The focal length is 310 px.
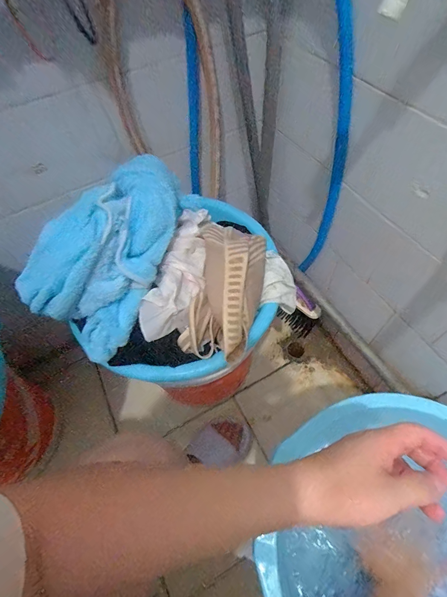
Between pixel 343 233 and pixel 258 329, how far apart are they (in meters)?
0.290

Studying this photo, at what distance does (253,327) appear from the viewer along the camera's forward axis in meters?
0.448

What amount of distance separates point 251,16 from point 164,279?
1.407ft

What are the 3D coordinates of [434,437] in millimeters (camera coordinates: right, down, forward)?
(170, 112, 248)

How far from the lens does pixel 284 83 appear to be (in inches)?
21.69

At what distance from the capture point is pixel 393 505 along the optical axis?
0.210 m

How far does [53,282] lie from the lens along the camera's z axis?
0.351 metres

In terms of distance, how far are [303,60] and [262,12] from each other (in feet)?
0.340

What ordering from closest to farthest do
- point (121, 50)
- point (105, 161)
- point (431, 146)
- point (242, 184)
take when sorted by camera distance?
point (431, 146) → point (121, 50) → point (105, 161) → point (242, 184)

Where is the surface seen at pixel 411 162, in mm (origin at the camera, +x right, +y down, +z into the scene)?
(252, -182, 410)

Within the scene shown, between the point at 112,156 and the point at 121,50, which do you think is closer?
the point at 121,50

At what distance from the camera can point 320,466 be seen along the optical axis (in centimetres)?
22.5

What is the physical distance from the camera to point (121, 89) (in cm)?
48.0

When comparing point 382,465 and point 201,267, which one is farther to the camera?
point 201,267

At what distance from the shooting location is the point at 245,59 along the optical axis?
1.688 ft

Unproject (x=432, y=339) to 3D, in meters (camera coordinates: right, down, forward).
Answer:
(0.343, 0.067, 0.503)

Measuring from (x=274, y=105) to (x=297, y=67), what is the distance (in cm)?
6.6

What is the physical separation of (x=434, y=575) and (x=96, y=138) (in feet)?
2.521

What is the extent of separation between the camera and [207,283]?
413 mm

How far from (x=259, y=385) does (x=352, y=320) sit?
0.973ft

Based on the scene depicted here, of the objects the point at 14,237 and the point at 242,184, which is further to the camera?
the point at 242,184

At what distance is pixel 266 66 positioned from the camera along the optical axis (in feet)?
1.723

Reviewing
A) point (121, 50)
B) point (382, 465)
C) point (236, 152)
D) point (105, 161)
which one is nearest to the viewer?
point (382, 465)
